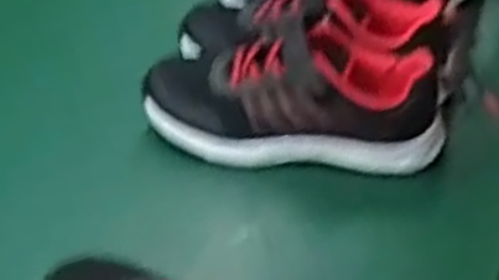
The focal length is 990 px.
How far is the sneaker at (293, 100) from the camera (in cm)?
77.7
